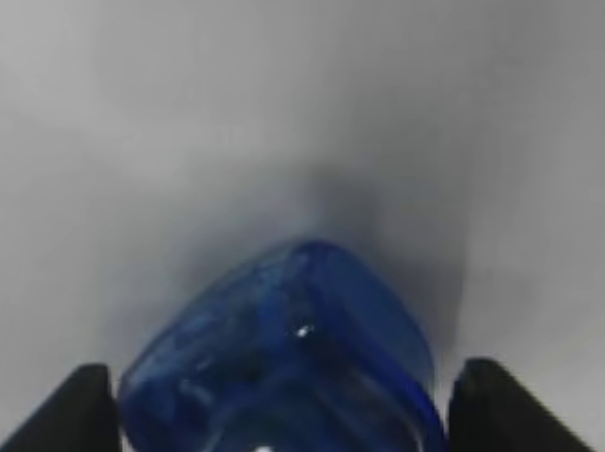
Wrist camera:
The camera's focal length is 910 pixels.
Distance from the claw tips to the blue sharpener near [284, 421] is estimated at 0.6 centimeters.
